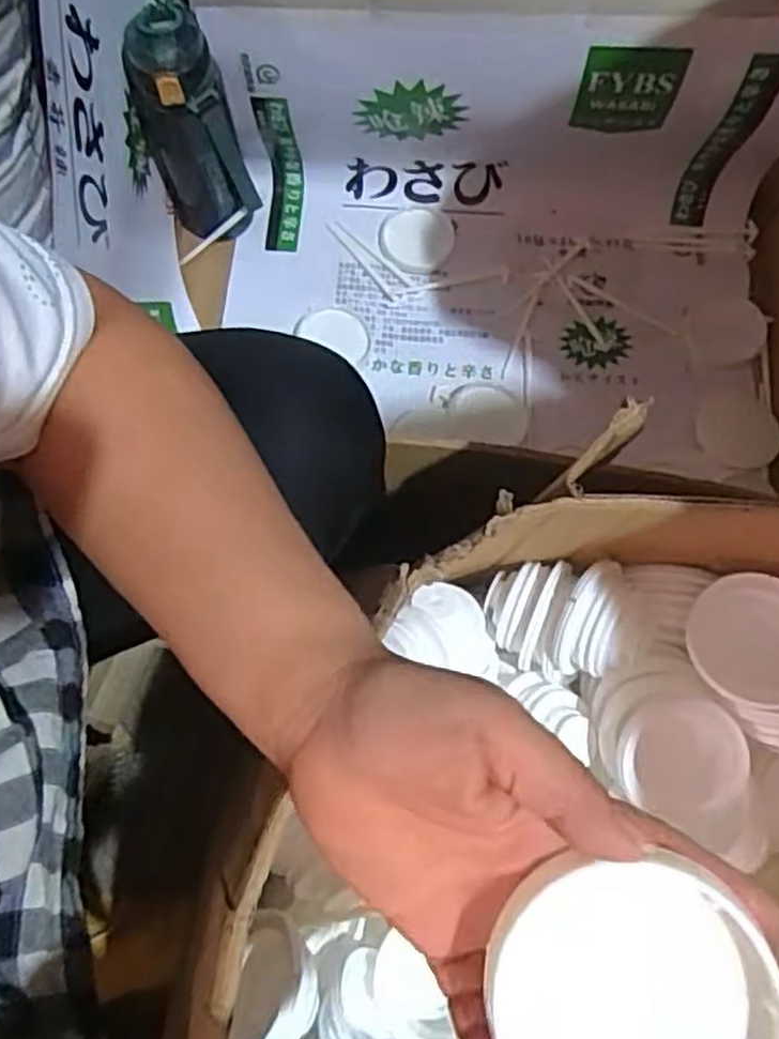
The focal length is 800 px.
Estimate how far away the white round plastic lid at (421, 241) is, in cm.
88.0
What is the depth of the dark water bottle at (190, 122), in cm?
76.7
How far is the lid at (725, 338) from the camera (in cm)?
81.9
